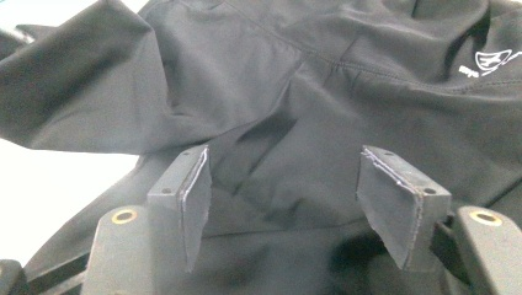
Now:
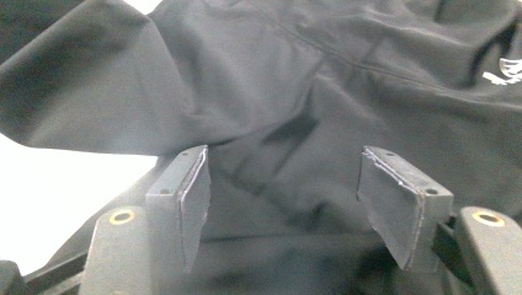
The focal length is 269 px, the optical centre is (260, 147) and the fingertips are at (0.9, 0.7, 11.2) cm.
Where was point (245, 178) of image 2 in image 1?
[222, 177]
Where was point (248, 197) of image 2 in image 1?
[224, 195]
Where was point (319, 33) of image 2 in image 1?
[298, 33]
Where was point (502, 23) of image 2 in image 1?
[475, 18]
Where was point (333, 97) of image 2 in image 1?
[311, 95]
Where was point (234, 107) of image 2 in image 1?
[213, 107]
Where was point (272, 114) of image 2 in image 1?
[250, 114]
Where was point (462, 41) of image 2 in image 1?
[437, 36]
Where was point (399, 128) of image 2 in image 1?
[376, 123]
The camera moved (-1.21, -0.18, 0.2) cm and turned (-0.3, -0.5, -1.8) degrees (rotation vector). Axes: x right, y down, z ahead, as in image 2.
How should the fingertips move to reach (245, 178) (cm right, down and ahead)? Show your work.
In image 1: (222, 177)
Lens distortion: small
Without the rotation = (222, 177) rotated by (0.3, 0.5, 1.8) degrees = (224, 174)
Parallax in x = 224 − 245 = -21 px
Pixels from centre = 224 − 260 = -36 px
Depth = (focal length × move right − pixels from centre × move ahead) / parallax = (269 × (-1.21) − (-36) × 0.2) / (-21) = (-325.49 − (-7.2)) / (-21) = -318.29 / (-21) = 15.2 cm
Right of the camera = (x − centre x) × depth / focal length = (245 − 260) × 15.2 / 269 = -0.8 cm
Down from the camera = (y − centre y) × depth / focal length = (178 − 147) × 15.2 / 269 = 1.8 cm
Offset = (right, down, depth) − fingertips = (-0.8, 1.8, 15.2) − (0.9, 0.7, 11.2) = (-1.7, 1.1, 4.0) cm
Between the fingers? no
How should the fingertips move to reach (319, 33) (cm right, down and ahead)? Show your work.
In image 1: (298, 33)
Lens distortion: small
Without the rotation = (298, 33) rotated by (0.3, 0.5, 1.8) degrees = (304, 32)
Parallax in x = 304 − 319 = -15 px
Pixels from centre = 304 − 260 = 44 px
Depth = (focal length × move right − pixels from centre × move ahead) / parallax = (269 × (-1.21) − 44 × 0.2) / (-15) = (-325.49 − 8.8) / (-15) = -334.29 / (-15) = 22.3 cm
Right of the camera = (x − centre x) × depth / focal length = (319 − 260) × 22.3 / 269 = 4.9 cm
Down from the camera = (y − centre y) × depth / focal length = (33 − 147) × 22.3 / 269 = -9.5 cm
Offset = (right, down, depth) − fingertips = (4.9, -9.5, 22.3) − (0.9, 0.7, 11.2) = (4.0, -10.2, 11.1) cm
Between the fingers? no
